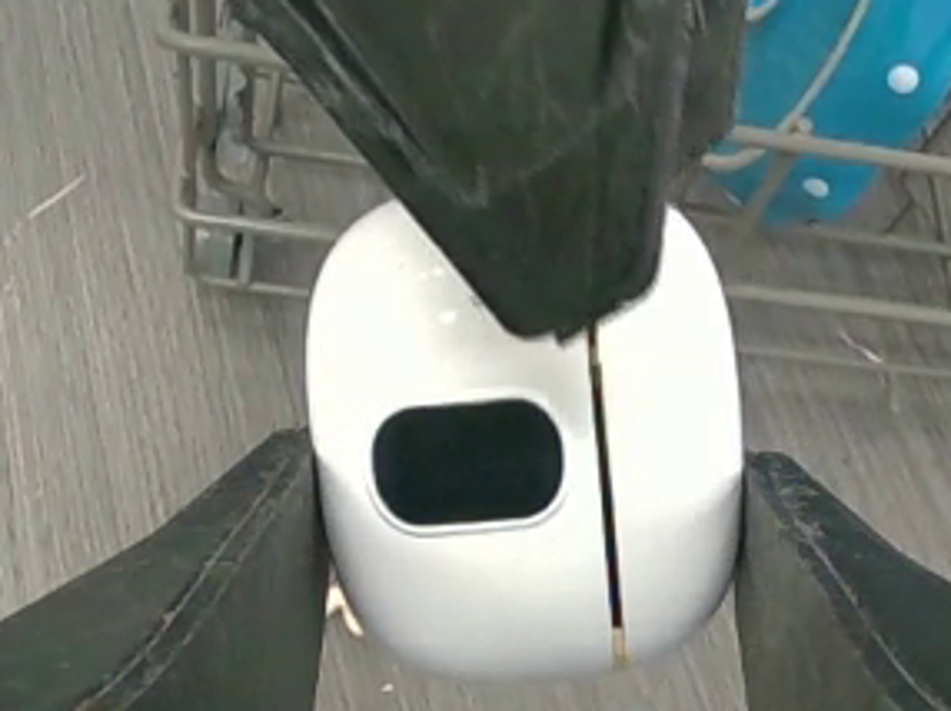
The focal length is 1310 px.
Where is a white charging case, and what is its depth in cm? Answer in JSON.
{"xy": [470, 476], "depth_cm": 12.7}
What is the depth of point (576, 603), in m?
0.131
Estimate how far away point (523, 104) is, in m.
0.095
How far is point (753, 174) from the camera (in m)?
0.377
